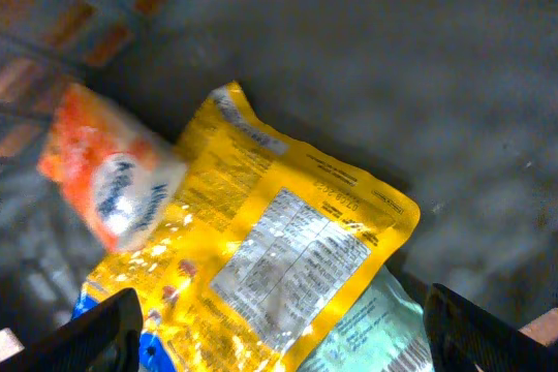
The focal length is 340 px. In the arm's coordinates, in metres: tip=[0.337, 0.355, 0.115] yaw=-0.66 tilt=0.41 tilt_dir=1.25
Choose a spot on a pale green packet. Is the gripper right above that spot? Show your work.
Pale green packet: pixel (374, 341)
Spot straight below the gripper: (304, 247)
Gap right in the image ≈ 0.035 m
Gap up in the image ≈ -0.043 m
Image right, in the arm's axes = (cos(yaw), sin(yaw)) = (cos(-0.66), sin(-0.66)) = (0.790, -0.613)
Image up, in the arm's axes = (-sin(yaw), cos(yaw)) = (0.613, 0.790)
Move = gap right × image right + gap up × image up = 0.035 × (0.790, -0.613) + (-0.043) × (0.613, 0.790) = (0.001, -0.055) m
Goal = tip + move = (0.337, 0.355) + (0.001, -0.055) = (0.338, 0.300) m
Length of the move = √(0.001² + (-0.055)²) = 0.055 m
Lined up (within 0.02 m)? 0.055 ≥ 0.02, so no
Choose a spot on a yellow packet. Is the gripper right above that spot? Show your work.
Yellow packet: pixel (280, 231)
Spot straight below the gripper: (304, 247)
Gap right in the image ≈ -0.012 m
Gap up in the image ≈ 0.007 m
Image right, in the arm's axes = (cos(yaw), sin(yaw)) = (cos(-0.66), sin(-0.66)) = (0.790, -0.613)
Image up, in the arm's axes = (-sin(yaw), cos(yaw)) = (0.613, 0.790)
Move = gap right × image right + gap up × image up = -0.012 × (0.790, -0.613) + 0.007 × (0.613, 0.790) = (-0.005, 0.013) m
Goal = tip + move = (0.337, 0.355) + (-0.005, 0.013) = (0.332, 0.368) m
Length of the move = √((-0.005)² + 0.013²) = 0.014 m
Lined up (within 0.02 m)? 0.014 < 0.02, so yes
